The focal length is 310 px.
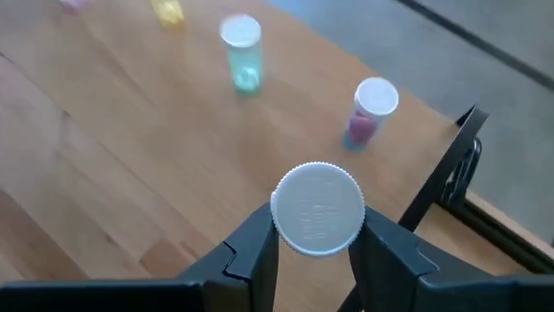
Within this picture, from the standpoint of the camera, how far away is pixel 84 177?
388 millimetres

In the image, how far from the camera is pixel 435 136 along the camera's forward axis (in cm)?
25.0

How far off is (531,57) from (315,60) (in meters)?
1.855

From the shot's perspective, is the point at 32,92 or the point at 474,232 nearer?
the point at 474,232

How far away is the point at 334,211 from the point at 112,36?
0.943ft

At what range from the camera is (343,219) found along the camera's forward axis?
8.7cm

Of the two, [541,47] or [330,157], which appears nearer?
[330,157]

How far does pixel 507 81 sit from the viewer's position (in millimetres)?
1495

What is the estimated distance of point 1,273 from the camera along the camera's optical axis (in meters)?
0.345

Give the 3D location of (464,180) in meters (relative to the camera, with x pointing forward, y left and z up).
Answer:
(0.321, -0.198, -0.025)

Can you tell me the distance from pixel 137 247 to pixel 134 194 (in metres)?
0.064

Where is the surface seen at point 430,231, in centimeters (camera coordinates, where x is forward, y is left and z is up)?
(37.0, -18.7, -9.2)

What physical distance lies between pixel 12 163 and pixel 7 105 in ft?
0.294

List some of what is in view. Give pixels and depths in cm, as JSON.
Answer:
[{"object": "capped bottle", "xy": [318, 207], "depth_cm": 8.8}]

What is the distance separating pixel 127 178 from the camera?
388 mm

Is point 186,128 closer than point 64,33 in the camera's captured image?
Yes

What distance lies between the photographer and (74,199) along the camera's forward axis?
1.237 feet

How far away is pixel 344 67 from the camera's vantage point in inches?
10.96
